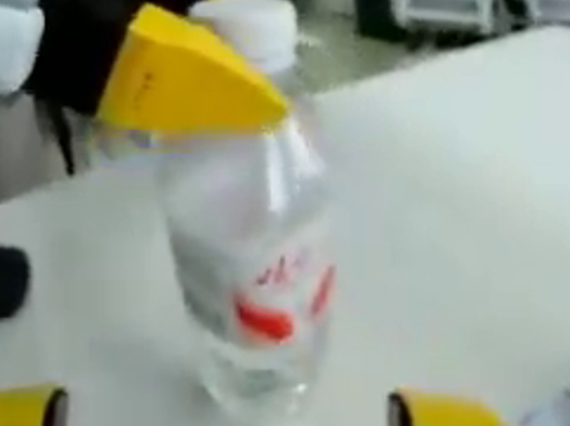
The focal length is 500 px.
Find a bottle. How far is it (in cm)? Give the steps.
Location: (246, 196)
Edges: (169, 219), (329, 191)
Span in pixels = √((329 - 169)² + (219 - 191)²) = 162 px
Actual span ≈ 5.2 cm
Distance from the camera = focal length × actual span / span in pixels = 500 × 5.2 / 162 = 16.0 cm
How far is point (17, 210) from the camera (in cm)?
38.3
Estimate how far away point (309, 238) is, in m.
0.157
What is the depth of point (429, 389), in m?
0.209
